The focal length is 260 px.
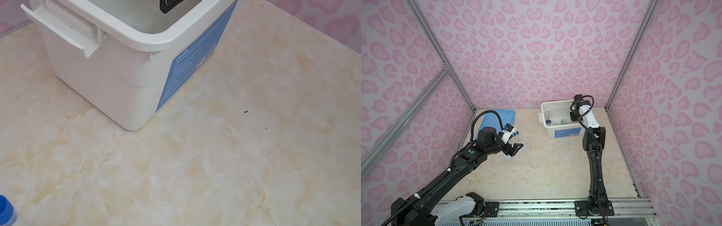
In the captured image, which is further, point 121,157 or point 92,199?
point 121,157

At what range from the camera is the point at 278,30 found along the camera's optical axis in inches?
25.22

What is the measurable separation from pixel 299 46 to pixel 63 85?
1.582 feet

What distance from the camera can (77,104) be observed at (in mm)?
395

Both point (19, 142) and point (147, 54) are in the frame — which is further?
point (19, 142)

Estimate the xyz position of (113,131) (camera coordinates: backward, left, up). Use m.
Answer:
(-0.381, 0.104, -0.026)

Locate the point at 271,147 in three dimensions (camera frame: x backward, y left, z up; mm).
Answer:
(-438, -137, -54)

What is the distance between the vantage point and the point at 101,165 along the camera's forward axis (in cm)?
34.2

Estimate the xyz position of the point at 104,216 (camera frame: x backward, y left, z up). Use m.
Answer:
(-0.301, 0.096, -0.122)

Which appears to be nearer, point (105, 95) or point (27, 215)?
point (27, 215)

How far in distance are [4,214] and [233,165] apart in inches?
12.74

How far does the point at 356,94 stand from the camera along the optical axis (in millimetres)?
563

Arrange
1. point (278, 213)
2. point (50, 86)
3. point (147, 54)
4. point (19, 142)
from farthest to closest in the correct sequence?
point (50, 86)
point (278, 213)
point (19, 142)
point (147, 54)

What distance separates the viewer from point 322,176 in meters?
0.426

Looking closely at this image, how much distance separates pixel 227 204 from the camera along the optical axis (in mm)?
357

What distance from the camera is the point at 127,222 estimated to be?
0.998 feet

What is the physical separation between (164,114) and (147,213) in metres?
0.160

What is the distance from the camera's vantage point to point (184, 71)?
1.318ft

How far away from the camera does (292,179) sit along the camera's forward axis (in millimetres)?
410

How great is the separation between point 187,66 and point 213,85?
104mm

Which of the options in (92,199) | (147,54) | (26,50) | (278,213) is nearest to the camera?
(147,54)

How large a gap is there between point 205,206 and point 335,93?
13.68 inches

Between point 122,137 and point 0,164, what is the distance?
0.176 meters
